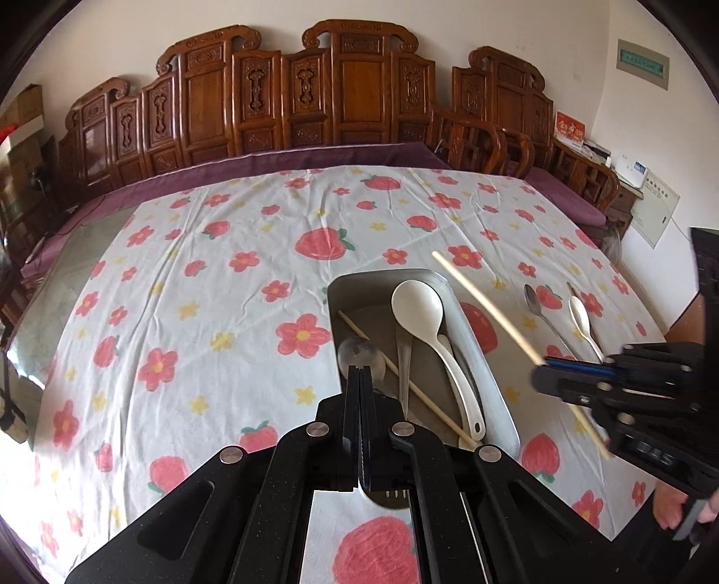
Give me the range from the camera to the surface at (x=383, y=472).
6.7 cm
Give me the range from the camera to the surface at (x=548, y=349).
28.1 cm
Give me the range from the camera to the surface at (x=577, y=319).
31.3 cm
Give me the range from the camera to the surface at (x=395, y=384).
24.9 cm
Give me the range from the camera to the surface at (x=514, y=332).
29.6 cm
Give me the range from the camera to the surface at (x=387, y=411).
9.1 cm
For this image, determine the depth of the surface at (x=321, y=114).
98.8 cm
